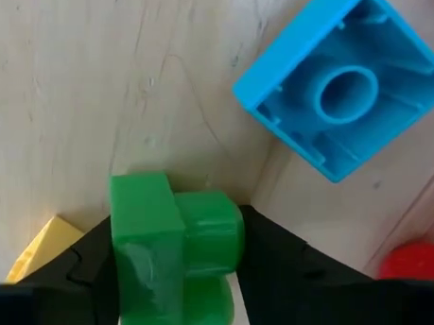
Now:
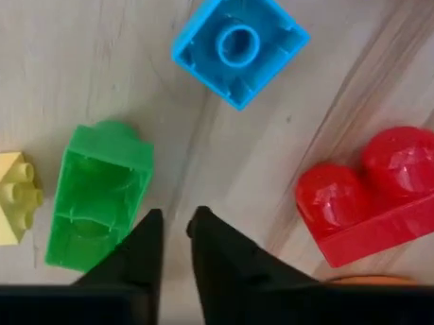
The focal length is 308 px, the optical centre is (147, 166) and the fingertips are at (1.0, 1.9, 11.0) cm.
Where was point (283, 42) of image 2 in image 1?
[410, 90]
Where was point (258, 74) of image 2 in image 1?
[363, 134]
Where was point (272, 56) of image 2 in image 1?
[390, 110]
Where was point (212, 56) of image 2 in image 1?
[295, 107]
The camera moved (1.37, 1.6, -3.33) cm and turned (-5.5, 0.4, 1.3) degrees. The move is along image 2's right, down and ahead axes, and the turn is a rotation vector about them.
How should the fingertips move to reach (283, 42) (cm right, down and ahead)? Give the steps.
In image 1: (410, 90)
Lens distortion: small
Corrected for the turn = (410, 90) rotated by (5.5, -0.4, -1.3) degrees = (412, 52)
Disparity in x = 412 - 283 = 129 px
Pixels from centre = 412 - 147 = 265 px
Depth = (focal length × move right - pixels from centre × move ahead) / disparity = (308 × 1.37 - 265 × (-3.33)) / 129 = (421.96 - (-882.45)) / 129 = 1304.41 / 129 = 10.1 cm
Right of the camera = (x - centre x) × depth / focal length = (283 - 147) × 10.1 / 308 = 4.5 cm
Down from the camera = (y - centre y) × depth / focal length = (42 - 166) × 10.1 / 308 = -4.1 cm
Offset = (right, down, depth) - fingertips = (4.5, -4.1, 10.1) - (1.0, 1.9, 11.0) = (3.5, -6.0, -0.9) cm
If I closed now, would that point be between the fingertips? no
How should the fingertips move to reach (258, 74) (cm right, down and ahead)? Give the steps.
In image 1: (363, 134)
Lens distortion: small
Corrected for the turn = (363, 134) rotated by (5.5, -0.4, -1.3) degrees = (362, 99)
Disparity in x = 362 - 258 = 104 px
Pixels from centre = 362 - 147 = 215 px
Depth = (focal length × move right - pixels from centre × move ahead) / disparity = (308 × 1.37 - 215 × (-3.33)) / 104 = (421.96 - (-715.95)) / 104 = 1137.91 / 104 = 10.9 cm
Right of the camera = (x - centre x) × depth / focal length = (258 - 147) × 10.9 / 308 = 3.9 cm
Down from the camera = (y - centre y) × depth / focal length = (74 - 166) × 10.9 / 308 = -3.3 cm
Offset = (right, down, depth) - fingertips = (3.9, -3.3, 10.9) - (1.0, 1.9, 11.0) = (2.9, -5.2, -0.1) cm
If I closed now, would that point be between the fingertips? no
